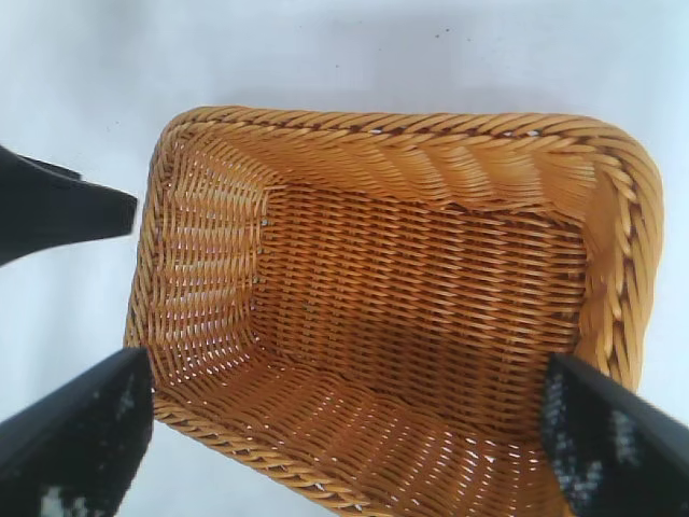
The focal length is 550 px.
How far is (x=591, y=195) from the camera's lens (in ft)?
0.766

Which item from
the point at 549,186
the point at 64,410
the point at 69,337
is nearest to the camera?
the point at 64,410

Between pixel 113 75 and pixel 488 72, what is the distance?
33.6cm

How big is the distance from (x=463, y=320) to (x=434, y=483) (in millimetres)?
85

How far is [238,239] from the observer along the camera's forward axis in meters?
0.376

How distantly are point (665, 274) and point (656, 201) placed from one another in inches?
3.57

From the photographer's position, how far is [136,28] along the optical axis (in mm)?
472

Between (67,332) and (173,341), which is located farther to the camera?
(67,332)

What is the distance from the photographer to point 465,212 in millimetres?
306

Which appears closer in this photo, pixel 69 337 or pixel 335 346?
pixel 335 346

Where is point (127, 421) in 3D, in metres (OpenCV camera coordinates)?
(-0.042, 0.034, 0.108)

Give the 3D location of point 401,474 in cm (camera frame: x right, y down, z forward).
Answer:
(2.7, 11.1, 27.1)

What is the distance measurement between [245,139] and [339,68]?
0.300ft

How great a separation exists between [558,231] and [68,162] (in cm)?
44.1

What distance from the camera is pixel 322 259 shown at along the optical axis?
35.5 centimetres

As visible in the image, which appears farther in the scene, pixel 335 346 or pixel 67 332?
pixel 67 332

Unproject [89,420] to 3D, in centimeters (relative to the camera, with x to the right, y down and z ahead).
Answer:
(-4.3, 2.9, 9.4)

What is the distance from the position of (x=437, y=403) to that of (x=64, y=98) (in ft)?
1.462

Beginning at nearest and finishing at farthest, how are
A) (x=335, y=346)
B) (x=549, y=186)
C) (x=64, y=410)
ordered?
(x=64, y=410)
(x=549, y=186)
(x=335, y=346)

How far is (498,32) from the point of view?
12.14 inches

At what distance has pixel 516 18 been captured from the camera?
304 mm

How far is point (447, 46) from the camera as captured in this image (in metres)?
0.324

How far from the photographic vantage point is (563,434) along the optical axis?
0.111 m
